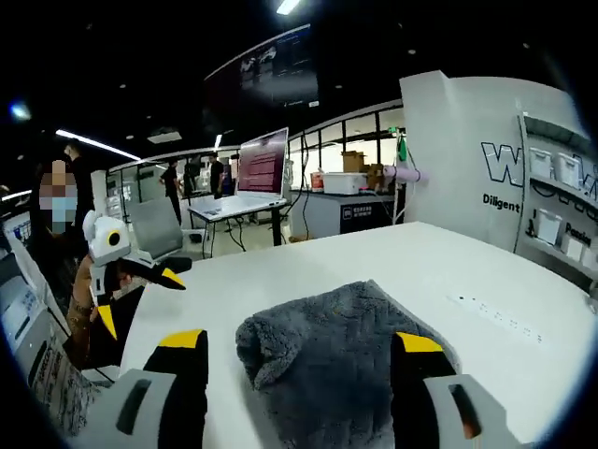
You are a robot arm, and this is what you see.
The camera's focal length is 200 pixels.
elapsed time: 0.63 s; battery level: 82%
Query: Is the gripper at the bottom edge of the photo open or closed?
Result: The gripper is open.
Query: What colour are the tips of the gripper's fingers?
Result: Yellow
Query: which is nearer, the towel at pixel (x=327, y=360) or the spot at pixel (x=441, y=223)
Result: The towel at pixel (x=327, y=360).
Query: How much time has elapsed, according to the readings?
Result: The elapsed time is 0.63 s.
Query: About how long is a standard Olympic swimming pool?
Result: 50 metres
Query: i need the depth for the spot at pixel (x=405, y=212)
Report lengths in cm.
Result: 237cm.
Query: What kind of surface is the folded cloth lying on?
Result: A white tabletop
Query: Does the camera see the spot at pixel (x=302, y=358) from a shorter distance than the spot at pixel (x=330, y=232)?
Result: Yes.
